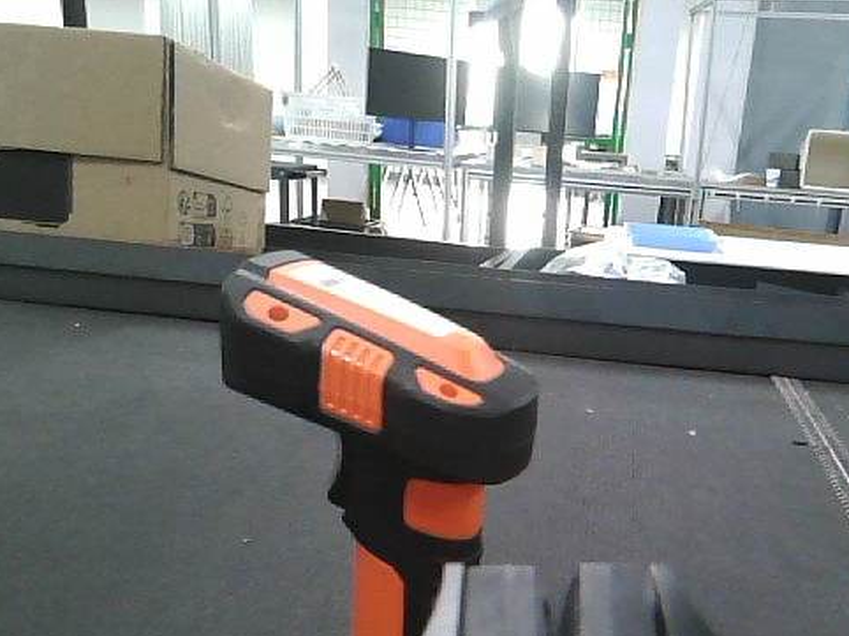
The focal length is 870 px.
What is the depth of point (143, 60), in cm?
92.9
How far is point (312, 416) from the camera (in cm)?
28.0
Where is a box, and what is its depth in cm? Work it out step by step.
Pixel: (159, 125)
Edge pixels: (120, 240), (136, 34)
Size in pixels = sqrt((136 - 120)**2 + (240 - 34)**2) = 207 px
Physical size ~ 21.8 cm
Depth = focal length * physical size / size in pixels = 870 * 21.8 / 207 = 91.6 cm
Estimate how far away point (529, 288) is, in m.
0.93
